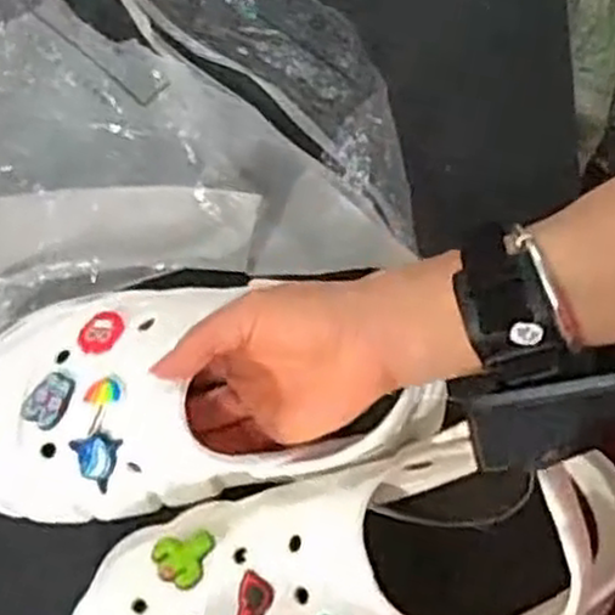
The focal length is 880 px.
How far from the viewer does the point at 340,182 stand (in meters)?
0.544

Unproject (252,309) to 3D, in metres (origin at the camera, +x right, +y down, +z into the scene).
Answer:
(-0.024, -0.001, 0.397)

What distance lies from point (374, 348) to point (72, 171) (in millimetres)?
310

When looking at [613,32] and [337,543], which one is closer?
[337,543]

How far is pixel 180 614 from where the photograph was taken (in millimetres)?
423

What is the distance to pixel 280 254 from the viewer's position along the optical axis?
1.789 ft

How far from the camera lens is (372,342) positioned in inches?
15.40

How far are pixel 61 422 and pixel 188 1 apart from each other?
31.1 cm

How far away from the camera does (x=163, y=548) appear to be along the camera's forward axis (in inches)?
16.89

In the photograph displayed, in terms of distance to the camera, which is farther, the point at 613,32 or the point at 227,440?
the point at 613,32

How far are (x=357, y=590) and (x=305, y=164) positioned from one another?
26.0cm

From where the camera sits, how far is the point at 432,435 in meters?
0.439

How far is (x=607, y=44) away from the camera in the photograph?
2.651 feet

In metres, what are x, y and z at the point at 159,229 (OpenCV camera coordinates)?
(-0.086, -0.047, 0.518)

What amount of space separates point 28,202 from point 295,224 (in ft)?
0.512

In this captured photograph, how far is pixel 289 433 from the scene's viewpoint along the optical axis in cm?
42.9

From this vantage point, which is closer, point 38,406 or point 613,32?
point 38,406

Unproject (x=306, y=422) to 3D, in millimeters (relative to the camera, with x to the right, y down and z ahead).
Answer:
(0, 51, 424)

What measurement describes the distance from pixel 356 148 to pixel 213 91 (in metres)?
0.122

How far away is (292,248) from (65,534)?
0.198 m

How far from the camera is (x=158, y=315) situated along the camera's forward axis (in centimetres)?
45.1
